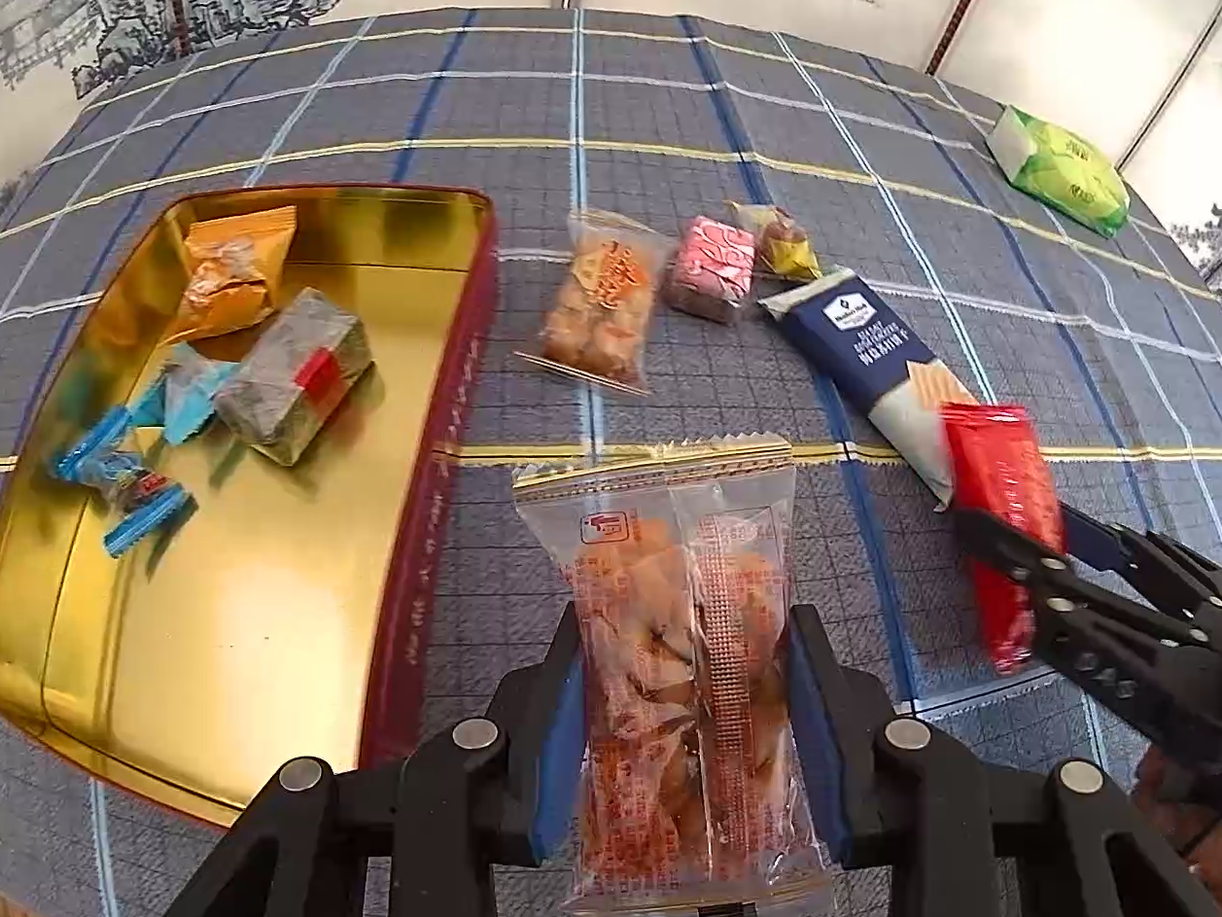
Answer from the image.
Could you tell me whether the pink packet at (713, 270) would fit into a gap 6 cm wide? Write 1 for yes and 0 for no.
1
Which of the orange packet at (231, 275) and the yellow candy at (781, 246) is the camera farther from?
The yellow candy.
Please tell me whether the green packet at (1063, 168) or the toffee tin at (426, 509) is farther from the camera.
The green packet.
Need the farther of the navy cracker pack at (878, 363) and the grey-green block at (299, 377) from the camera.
The navy cracker pack.
